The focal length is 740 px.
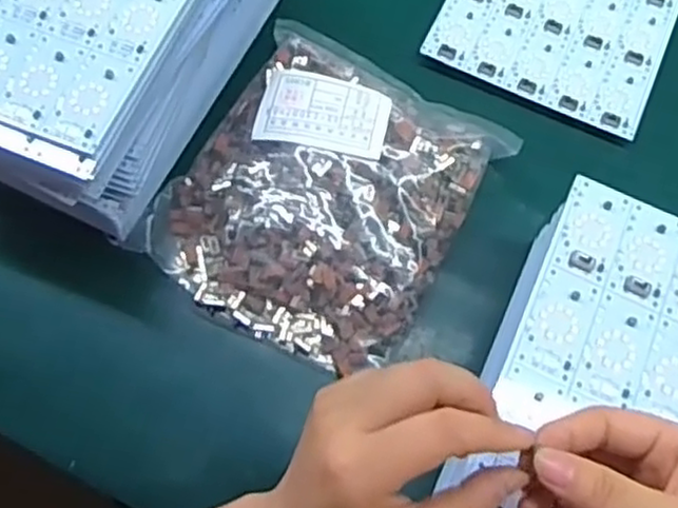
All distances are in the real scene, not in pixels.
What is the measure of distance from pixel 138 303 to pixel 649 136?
373mm

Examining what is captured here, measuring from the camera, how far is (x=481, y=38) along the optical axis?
0.549 metres

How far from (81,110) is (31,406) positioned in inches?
7.09

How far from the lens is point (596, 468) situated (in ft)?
0.956

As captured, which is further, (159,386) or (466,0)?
(466,0)

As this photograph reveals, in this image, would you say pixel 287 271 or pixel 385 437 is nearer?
pixel 385 437

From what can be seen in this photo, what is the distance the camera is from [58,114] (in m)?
0.401

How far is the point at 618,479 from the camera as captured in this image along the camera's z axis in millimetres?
288

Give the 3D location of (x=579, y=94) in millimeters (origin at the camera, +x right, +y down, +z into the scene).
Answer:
(176, -117, 538)

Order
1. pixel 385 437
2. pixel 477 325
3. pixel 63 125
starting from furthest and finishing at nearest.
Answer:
1. pixel 477 325
2. pixel 63 125
3. pixel 385 437

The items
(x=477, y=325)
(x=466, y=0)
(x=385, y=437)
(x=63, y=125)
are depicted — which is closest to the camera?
(x=385, y=437)

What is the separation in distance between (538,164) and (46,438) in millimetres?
366

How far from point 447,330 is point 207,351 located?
156 millimetres

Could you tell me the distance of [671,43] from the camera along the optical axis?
554 millimetres

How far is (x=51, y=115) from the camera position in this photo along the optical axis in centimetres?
40.0

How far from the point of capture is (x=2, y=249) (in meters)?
0.483

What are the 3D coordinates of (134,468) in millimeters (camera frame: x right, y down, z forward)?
(-123, 128, 454)

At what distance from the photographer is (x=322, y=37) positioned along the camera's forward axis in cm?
53.4

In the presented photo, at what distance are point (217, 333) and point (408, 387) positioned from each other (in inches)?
8.61

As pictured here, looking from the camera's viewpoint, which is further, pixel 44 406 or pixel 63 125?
pixel 44 406

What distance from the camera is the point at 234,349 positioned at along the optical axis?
47.8 cm

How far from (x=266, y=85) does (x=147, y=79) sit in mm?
102

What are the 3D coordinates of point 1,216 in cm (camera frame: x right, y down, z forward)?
(-22.7, -2.5, 49.4)
